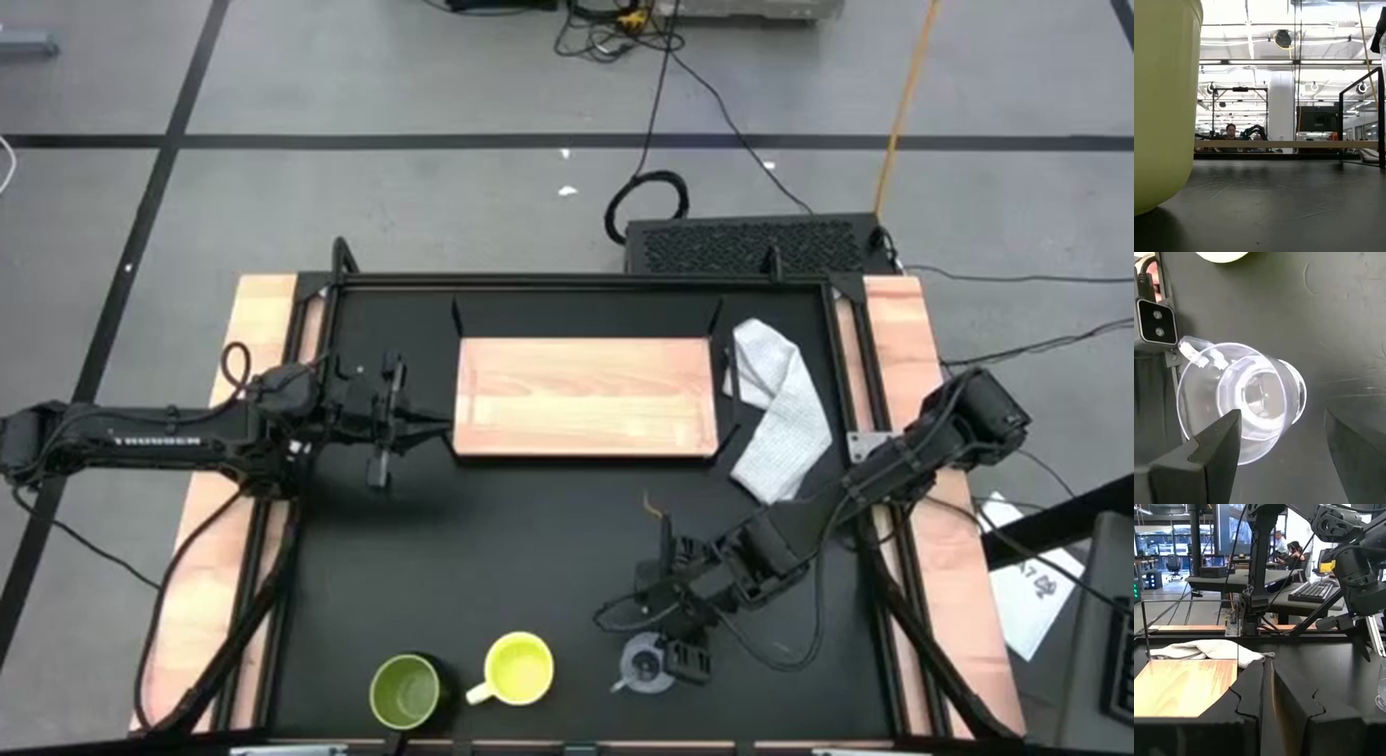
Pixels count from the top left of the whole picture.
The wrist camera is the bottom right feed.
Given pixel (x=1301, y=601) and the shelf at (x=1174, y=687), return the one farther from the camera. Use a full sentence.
In terms of distance to the camera, between pixel (x=1301, y=601) and the shelf at (x=1174, y=687) the larger belongs to pixel (x=1301, y=601).
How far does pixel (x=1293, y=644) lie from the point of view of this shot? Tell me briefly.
Measured from the camera, pixel (x=1293, y=644) is 0.710 meters away.
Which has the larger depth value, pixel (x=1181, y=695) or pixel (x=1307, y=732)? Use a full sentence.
Of pixel (x=1181, y=695) and pixel (x=1307, y=732), the one farther from the camera is pixel (x=1181, y=695).
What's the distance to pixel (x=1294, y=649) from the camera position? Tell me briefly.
From the lens, pixel (x=1294, y=649) is about 0.681 meters away.
